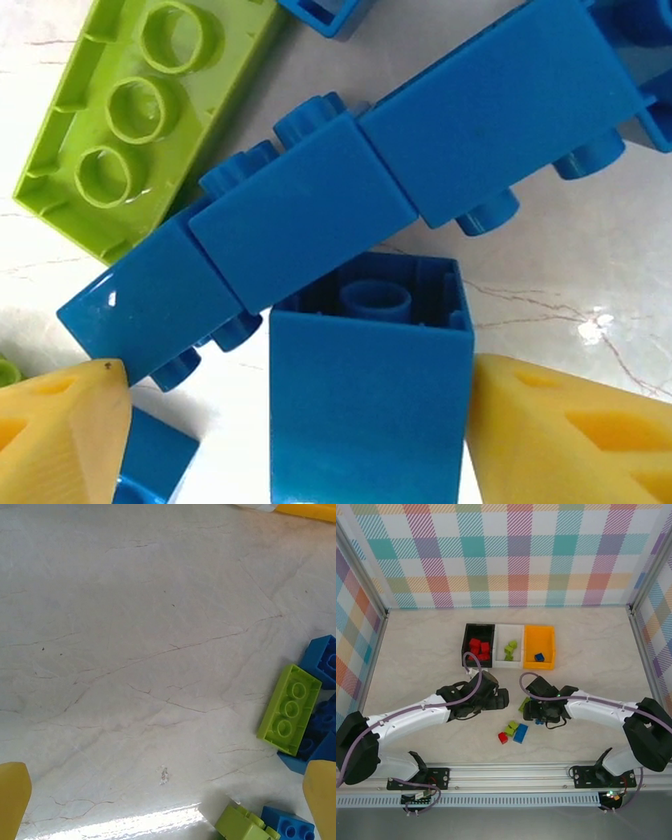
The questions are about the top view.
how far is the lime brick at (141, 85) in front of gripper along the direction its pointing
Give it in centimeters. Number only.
3.5
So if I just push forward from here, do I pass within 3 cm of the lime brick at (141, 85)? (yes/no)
No
